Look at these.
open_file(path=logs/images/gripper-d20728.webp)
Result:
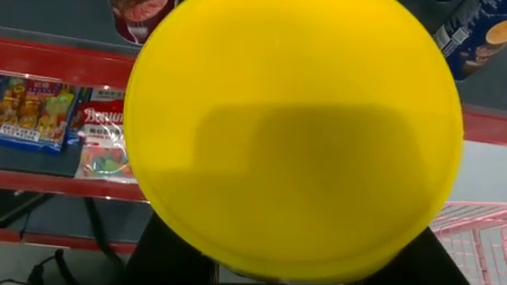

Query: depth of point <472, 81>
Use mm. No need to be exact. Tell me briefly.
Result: Its depth is about 442 millimetres.
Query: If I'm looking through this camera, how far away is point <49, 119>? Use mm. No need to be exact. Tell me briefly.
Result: Approximately 721 millimetres.
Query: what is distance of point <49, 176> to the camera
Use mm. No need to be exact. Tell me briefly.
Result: It's roughly 705 millimetres from the lens.
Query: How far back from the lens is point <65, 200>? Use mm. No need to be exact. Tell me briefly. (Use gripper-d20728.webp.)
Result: About 1072 millimetres from the camera.
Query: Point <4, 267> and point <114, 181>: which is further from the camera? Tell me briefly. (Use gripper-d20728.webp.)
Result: I think point <4, 267>.
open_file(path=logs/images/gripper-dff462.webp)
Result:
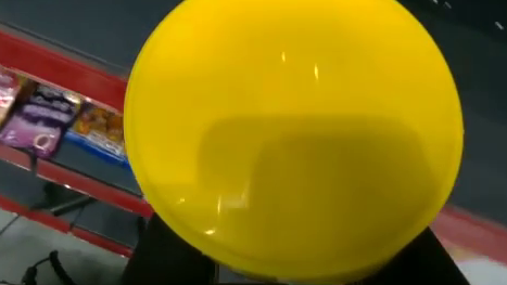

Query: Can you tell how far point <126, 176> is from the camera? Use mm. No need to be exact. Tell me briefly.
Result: Close to 730 millimetres.
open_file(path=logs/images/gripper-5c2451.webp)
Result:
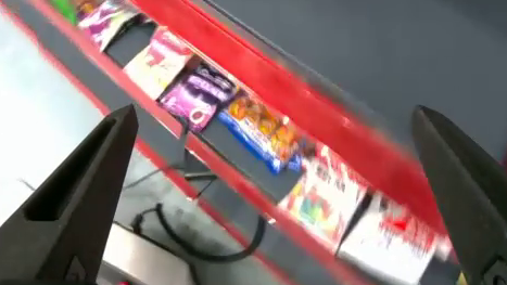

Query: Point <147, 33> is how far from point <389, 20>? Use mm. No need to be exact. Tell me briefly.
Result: I get 649 millimetres.
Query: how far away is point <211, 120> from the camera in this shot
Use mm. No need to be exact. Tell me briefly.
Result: It's 720 millimetres away.
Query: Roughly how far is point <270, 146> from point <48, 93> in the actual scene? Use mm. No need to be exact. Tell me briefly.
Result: I get 1047 millimetres.
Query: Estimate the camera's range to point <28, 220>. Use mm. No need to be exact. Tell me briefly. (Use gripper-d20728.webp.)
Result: It's roughly 1042 millimetres from the lens.
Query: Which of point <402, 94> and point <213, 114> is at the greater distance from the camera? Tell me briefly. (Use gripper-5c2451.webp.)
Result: It's point <213, 114>.
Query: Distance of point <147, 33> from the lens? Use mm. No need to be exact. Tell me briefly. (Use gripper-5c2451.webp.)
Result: That's 822 millimetres.
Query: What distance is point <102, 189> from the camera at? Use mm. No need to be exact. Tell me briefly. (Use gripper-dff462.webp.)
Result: I'd say 729 millimetres.
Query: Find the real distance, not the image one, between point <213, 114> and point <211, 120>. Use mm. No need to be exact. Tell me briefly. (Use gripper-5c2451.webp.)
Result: I get 14 millimetres.
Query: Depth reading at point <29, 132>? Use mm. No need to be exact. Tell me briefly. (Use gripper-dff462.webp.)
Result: 721 millimetres from the camera.
